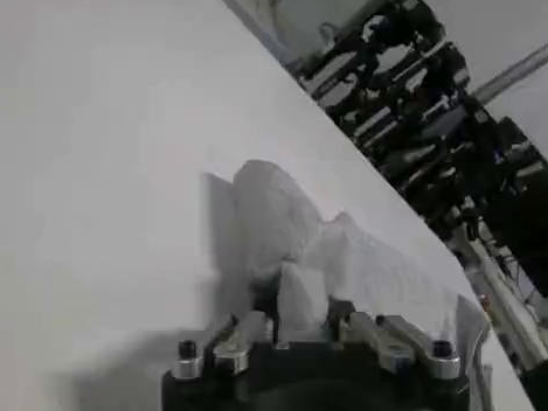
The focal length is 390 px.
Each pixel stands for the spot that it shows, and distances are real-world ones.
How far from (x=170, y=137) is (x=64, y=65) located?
68mm

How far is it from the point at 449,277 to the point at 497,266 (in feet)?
4.484

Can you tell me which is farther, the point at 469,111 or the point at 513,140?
the point at 513,140

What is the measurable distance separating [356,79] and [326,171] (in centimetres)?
69.8

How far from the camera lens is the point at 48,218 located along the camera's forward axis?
0.496 feet

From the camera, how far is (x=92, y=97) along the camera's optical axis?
0.690 feet

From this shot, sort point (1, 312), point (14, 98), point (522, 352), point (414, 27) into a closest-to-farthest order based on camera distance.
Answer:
1. point (1, 312)
2. point (14, 98)
3. point (414, 27)
4. point (522, 352)

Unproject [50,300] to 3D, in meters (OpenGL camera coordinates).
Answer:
(-0.079, -0.034, -0.136)

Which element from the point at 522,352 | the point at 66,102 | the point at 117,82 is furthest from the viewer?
the point at 522,352

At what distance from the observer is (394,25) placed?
3.453 ft

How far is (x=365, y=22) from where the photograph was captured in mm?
1130

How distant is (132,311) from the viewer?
15.9 cm

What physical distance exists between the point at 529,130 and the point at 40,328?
2375 millimetres

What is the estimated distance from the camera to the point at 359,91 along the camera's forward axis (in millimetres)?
1027

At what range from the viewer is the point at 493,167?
151.7cm

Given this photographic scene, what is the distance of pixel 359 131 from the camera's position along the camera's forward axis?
1340 millimetres

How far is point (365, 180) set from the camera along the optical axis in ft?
1.938

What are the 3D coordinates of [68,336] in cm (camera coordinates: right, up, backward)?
(-7.2, -4.6, -13.4)

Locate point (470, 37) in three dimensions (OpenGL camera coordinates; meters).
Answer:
(0.820, 0.699, -1.601)

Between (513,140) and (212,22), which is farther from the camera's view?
(513,140)

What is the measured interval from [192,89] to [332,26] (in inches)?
38.90

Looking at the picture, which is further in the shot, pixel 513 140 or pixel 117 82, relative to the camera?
pixel 513 140

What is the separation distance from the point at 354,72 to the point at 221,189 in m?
0.930
